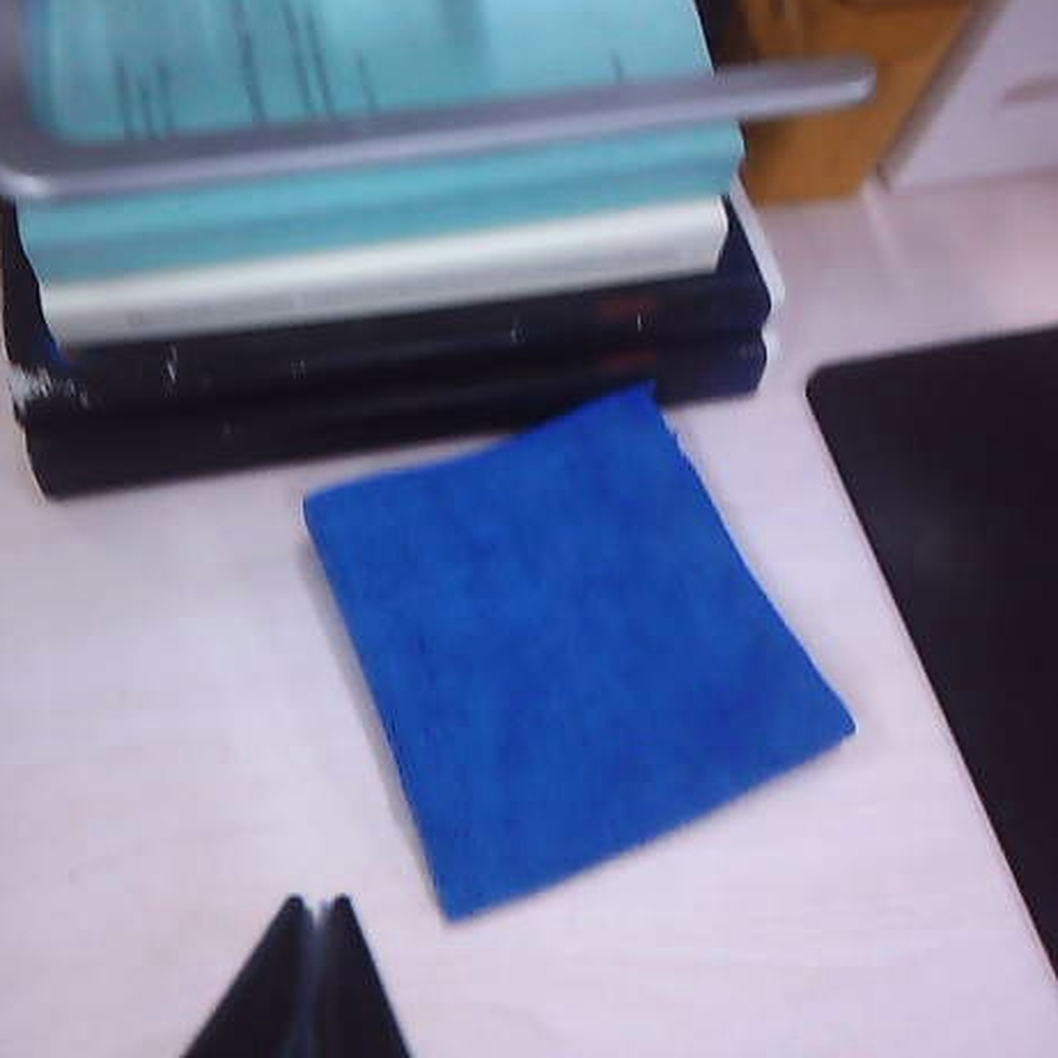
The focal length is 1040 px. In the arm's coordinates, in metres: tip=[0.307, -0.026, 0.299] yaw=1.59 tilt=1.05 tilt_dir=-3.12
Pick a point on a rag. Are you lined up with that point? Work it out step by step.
Rag: at (574, 652)
Spot straight below the gripper: (384, 1032)
Offset right in the image ≈ 0.065 m
Offset up in the image ≈ 0.124 m
Image right, in the arm's axes = (cos(yaw), sin(yaw)) = (cos(1.59), sin(1.59)) = (-0.019, 1.000)
Image up, in the arm's axes = (-sin(yaw), cos(yaw)) = (-1.000, -0.019)
Move = offset right × image right + offset up × image up = 0.065 × (-0.019, 1.000) + 0.124 × (-1.000, -0.019) = (-0.125, 0.063) m
New position = tip + move = (0.307, -0.026) + (-0.125, 0.063) = (0.182, 0.037) m
Distance to move = √((-0.125)² + 0.063²) = 0.140 m
Lined up (within 0.02 m)? 0.140 ≥ 0.02, so no
